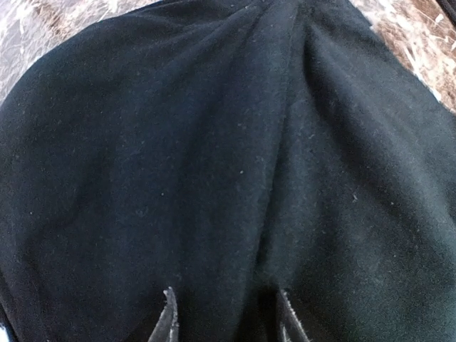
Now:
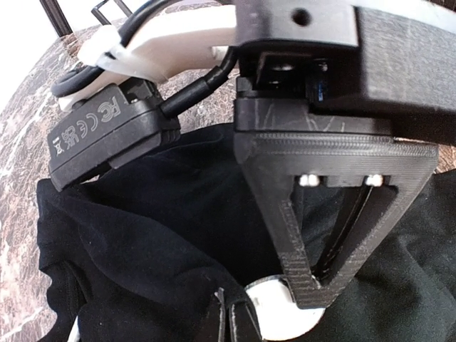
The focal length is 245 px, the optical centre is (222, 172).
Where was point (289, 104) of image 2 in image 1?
moved
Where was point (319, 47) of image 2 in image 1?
moved
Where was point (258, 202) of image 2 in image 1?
moved
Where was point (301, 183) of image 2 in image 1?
moved
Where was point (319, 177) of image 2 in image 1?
moved
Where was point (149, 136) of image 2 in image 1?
moved
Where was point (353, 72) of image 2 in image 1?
moved
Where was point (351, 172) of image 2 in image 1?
moved
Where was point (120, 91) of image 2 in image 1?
out of view
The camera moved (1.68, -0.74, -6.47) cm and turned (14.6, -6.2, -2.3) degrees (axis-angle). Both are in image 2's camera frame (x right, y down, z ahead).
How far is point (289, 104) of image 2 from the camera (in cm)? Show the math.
Match in image 1: it moved, so can't triangulate
Depth ≈ 5.7 cm
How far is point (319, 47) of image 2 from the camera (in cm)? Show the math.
Match in image 1: it moved, so can't triangulate
Depth ≈ 3.1 cm
